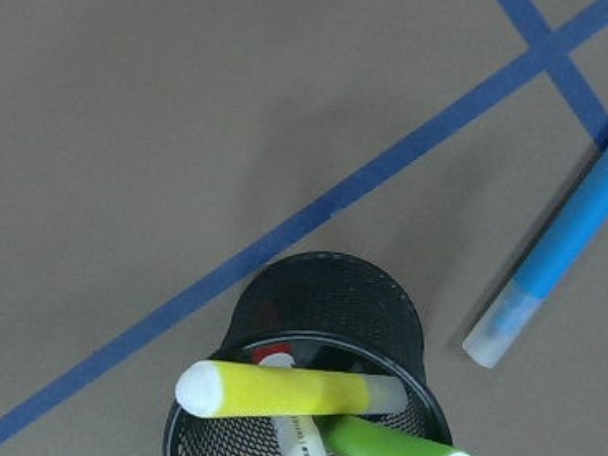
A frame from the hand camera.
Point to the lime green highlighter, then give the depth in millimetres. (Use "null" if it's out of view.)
[390, 453], 231 millimeters
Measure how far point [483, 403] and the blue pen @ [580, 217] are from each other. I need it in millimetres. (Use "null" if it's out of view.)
Roughly 91 millimeters.
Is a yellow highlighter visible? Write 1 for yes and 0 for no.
1
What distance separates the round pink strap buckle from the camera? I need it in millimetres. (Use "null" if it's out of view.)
null
